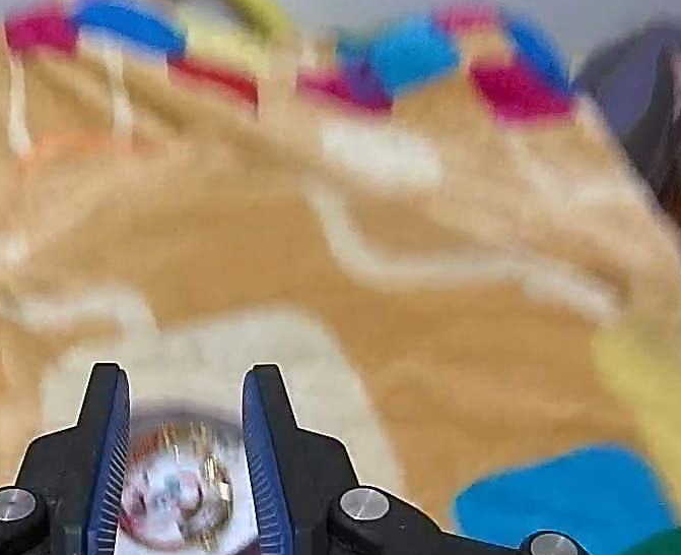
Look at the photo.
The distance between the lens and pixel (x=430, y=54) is 715 mm.
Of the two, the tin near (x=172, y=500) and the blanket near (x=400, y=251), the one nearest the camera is the tin.
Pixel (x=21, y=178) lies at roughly 546 mm from the camera.
